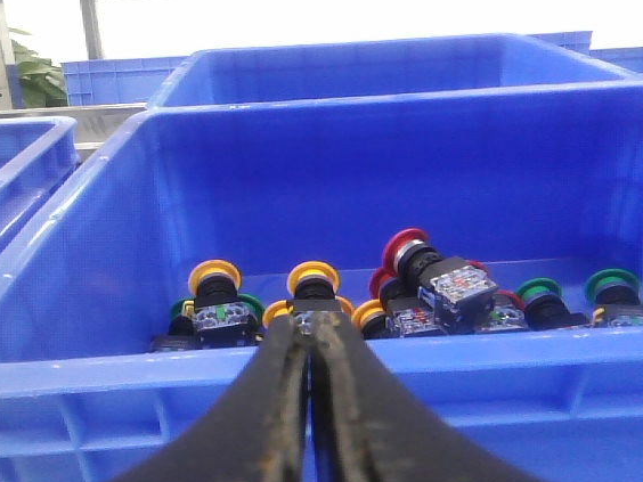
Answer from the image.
ok so the spot at (432, 360) and the spot at (520, 41), which one is further away from the camera in this shot -> the spot at (520, 41)
Estimate how far the spot at (432, 360) lies from the spot at (380, 332) in the physical scene. Roughly is fine. -> 23 centimeters
what is distance of the spot at (512, 476) to the camera
Roughly is fine. -> 6 centimeters
